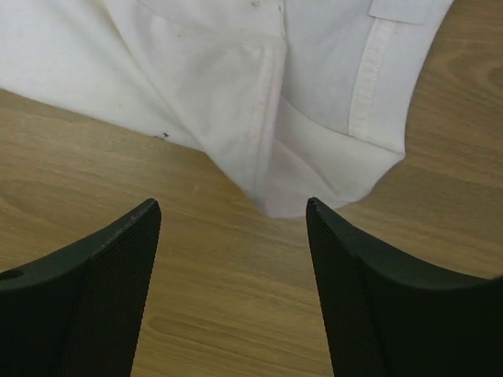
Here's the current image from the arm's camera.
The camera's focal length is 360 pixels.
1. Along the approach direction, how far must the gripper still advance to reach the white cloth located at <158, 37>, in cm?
8.4 cm.
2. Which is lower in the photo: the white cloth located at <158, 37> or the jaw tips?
The jaw tips.
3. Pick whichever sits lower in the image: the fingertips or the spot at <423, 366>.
The spot at <423, 366>.
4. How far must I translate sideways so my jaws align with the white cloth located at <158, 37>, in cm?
Left: 3.8 cm.
